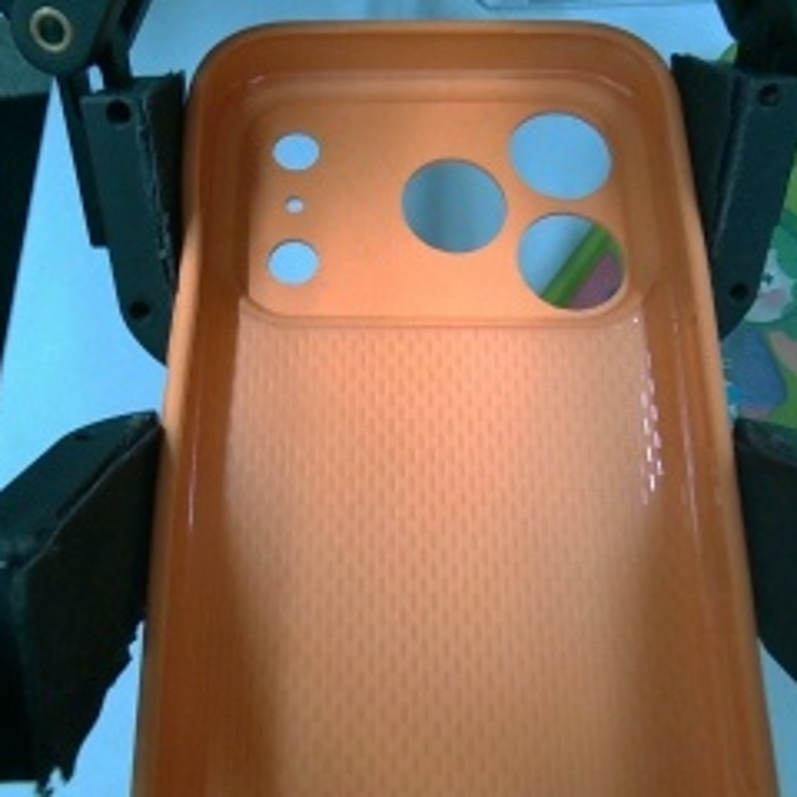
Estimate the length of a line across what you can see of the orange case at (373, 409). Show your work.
Actual size ≈ 6.4 cm
Edges: (168, 411), (723, 407)
Apparent size = √((723 − 168)² + (411 − 407)²) = 555 px
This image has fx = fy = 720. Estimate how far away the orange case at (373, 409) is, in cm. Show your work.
Distance from the camera = focal length × actual size ÷ apparent size = 720 × 6.4 ÷ 555 = 8.3 cm
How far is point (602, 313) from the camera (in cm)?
9.6
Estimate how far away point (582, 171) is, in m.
0.214
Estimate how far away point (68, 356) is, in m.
0.197
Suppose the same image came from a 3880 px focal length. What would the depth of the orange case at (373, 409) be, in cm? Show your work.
Distance from the camera = focal length × actual size ÷ apparent size = 3880 × 6.4 ÷ 555 = 44.7 cm
